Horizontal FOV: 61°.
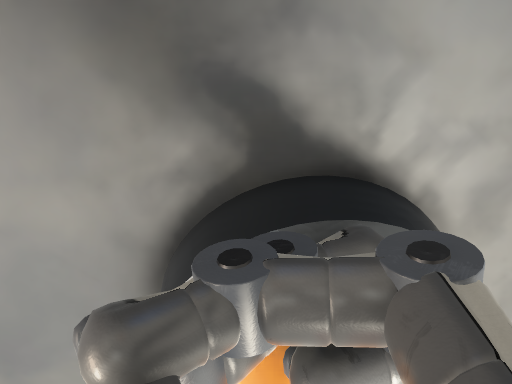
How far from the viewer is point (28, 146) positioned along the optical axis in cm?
14.2

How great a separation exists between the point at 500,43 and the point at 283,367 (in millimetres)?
117

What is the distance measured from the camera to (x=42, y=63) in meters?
0.13

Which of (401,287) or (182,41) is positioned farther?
(182,41)

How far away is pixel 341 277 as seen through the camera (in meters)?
0.07

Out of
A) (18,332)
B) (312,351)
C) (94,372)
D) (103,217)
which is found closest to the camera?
(94,372)

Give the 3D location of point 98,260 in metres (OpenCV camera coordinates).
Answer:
(-0.059, 0.026, 0.164)

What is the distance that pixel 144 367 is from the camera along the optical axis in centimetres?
6.6

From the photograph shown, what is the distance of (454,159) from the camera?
15.4 cm

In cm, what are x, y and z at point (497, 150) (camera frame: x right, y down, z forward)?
(8.5, -1.5, 15.4)

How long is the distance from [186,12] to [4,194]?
87mm

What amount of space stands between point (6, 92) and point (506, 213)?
0.18 metres

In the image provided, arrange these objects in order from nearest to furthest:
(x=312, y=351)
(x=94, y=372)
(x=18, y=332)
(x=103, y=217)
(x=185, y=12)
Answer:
(x=94, y=372) < (x=312, y=351) < (x=185, y=12) < (x=103, y=217) < (x=18, y=332)

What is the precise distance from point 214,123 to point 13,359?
135 mm

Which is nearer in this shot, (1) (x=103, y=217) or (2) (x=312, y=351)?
(2) (x=312, y=351)

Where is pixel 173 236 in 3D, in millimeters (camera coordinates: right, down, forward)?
(-30, 16, 161)

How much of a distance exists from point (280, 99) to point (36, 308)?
4.92 inches

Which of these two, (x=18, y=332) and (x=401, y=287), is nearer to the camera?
(x=401, y=287)

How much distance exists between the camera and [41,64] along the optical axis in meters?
0.13

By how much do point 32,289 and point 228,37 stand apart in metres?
0.12

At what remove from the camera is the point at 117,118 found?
13.9cm

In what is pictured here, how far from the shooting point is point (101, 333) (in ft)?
0.22

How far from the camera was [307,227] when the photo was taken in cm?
12.7
